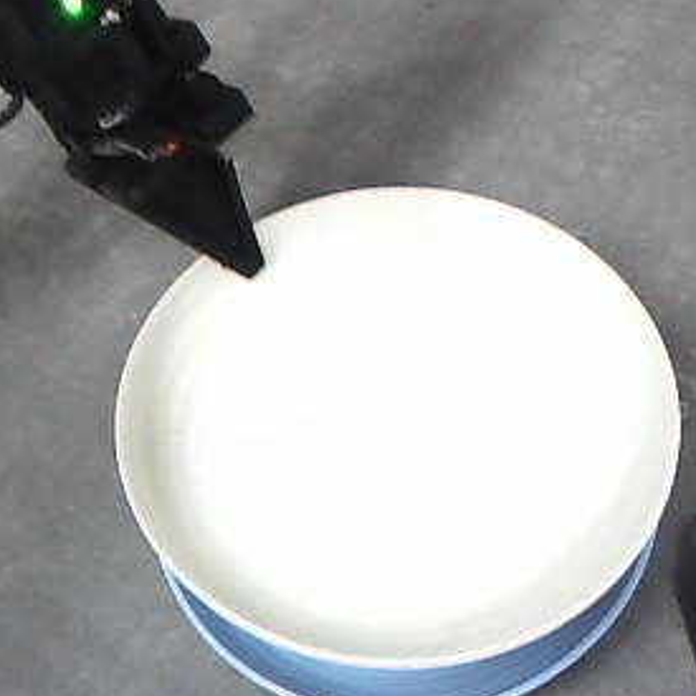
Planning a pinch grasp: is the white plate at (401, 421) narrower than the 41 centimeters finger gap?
Yes.
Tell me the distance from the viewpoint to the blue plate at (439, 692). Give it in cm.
39.4
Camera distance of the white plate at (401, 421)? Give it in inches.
17.0
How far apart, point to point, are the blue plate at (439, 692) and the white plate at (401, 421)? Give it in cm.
9.7
